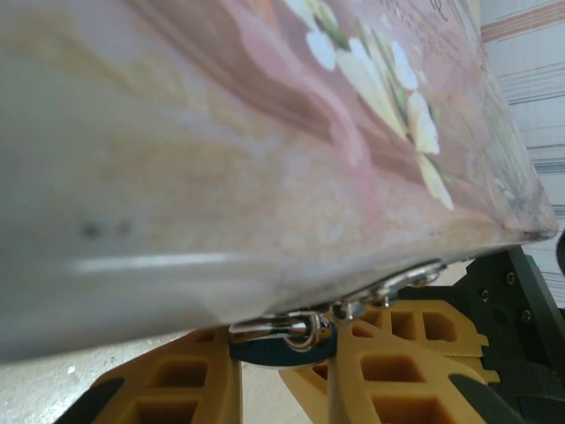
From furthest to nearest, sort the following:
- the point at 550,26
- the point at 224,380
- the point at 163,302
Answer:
the point at 550,26, the point at 224,380, the point at 163,302

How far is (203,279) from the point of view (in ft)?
0.16

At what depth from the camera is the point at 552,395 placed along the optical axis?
103 mm

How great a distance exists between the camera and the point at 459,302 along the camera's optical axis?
0.13 meters

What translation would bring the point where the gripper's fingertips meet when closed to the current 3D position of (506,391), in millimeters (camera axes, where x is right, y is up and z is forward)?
(68, -21, 10)

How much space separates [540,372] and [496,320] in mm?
21

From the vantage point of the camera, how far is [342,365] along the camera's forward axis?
0.224 ft

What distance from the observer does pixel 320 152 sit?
62mm

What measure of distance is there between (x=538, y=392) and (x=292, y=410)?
0.543ft

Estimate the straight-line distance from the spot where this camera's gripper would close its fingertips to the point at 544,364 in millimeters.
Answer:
89

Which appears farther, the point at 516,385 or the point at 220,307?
the point at 516,385

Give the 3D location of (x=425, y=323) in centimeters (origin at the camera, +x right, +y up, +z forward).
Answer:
(5.3, -4.1, 12.3)

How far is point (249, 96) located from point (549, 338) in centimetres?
12.7

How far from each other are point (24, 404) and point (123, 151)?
0.14 m

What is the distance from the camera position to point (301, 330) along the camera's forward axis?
0.229 feet

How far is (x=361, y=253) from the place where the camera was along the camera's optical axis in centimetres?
6.3

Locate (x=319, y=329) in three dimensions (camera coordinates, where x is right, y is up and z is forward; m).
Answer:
(0.008, -0.025, 0.072)

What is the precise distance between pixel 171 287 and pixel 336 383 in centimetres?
3.7

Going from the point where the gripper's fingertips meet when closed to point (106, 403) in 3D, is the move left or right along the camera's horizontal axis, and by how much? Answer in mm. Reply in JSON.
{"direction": "left", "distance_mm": 30}

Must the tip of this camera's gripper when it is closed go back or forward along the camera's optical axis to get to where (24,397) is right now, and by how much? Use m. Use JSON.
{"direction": "forward", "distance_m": 0.031}

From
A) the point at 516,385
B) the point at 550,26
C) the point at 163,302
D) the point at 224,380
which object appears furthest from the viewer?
the point at 550,26

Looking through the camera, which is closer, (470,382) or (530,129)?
(470,382)

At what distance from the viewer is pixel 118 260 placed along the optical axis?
42 mm

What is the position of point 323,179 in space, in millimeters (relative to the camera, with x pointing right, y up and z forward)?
(8, 5, 62)

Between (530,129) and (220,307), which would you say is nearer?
(220,307)

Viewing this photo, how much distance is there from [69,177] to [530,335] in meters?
0.14

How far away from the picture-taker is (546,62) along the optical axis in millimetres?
518
